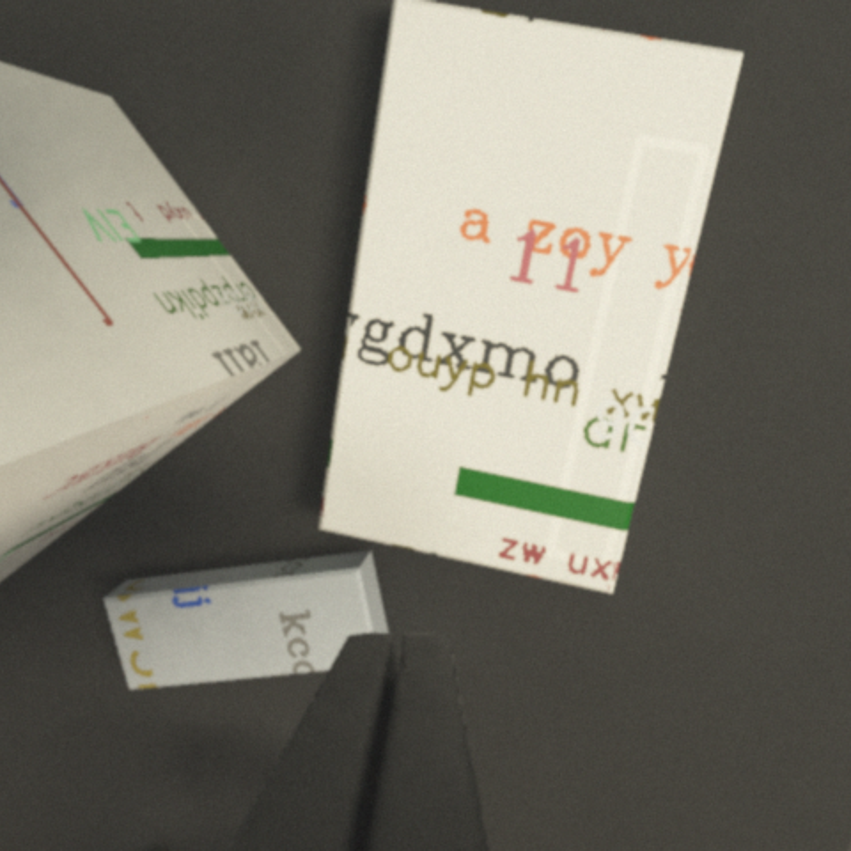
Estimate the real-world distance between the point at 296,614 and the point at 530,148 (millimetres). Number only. 105
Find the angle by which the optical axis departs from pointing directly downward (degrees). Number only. 16
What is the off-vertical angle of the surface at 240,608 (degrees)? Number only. 90
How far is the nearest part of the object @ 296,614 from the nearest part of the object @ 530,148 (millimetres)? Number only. 7
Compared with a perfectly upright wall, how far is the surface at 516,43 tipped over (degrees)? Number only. 90
